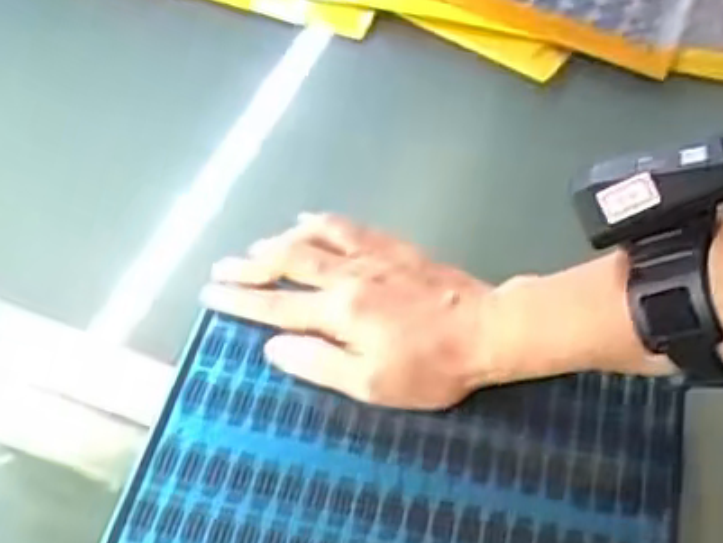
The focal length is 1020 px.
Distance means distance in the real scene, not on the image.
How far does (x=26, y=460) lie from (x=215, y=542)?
103 millimetres

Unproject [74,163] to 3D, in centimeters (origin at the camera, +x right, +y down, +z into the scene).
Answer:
(-22.1, -8.5, 79.8)

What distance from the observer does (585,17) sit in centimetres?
70.3

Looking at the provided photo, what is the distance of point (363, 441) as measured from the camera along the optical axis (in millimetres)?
507

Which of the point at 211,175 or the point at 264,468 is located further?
the point at 211,175

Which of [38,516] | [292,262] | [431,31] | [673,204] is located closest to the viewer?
[673,204]

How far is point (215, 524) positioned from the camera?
47.4 cm

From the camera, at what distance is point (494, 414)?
0.510m

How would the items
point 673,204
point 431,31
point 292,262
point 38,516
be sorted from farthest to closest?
point 431,31 > point 292,262 > point 38,516 > point 673,204

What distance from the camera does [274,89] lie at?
0.757 meters

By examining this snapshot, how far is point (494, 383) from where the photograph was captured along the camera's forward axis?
49.8 centimetres

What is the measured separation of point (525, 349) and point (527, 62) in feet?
0.887

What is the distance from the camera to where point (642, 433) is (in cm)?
51.1

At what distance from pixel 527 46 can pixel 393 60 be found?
9.3 cm

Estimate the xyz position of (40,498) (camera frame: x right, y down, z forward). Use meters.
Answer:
(-0.148, 0.105, 0.486)

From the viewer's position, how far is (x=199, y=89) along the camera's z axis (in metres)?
0.762

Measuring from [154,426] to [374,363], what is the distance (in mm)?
111

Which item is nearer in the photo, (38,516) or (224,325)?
(38,516)

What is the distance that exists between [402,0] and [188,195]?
232 mm

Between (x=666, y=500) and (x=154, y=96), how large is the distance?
0.480 m

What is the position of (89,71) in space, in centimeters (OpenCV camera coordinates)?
(-20.3, -15.0, 76.5)

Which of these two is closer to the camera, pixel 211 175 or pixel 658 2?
pixel 658 2

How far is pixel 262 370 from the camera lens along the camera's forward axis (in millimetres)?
524
